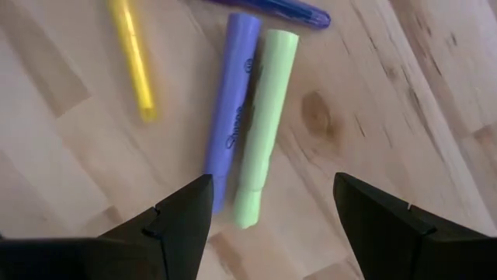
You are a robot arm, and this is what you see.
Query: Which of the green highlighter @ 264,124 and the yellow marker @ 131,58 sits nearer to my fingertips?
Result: It's the green highlighter that's closer.
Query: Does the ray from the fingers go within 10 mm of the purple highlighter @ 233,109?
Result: no
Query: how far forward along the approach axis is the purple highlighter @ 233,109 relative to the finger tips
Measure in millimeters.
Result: 45 mm or so.
